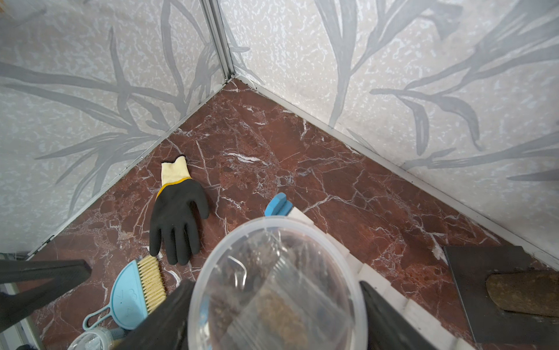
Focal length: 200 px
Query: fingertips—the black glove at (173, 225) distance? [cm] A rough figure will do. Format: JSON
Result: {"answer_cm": 39}
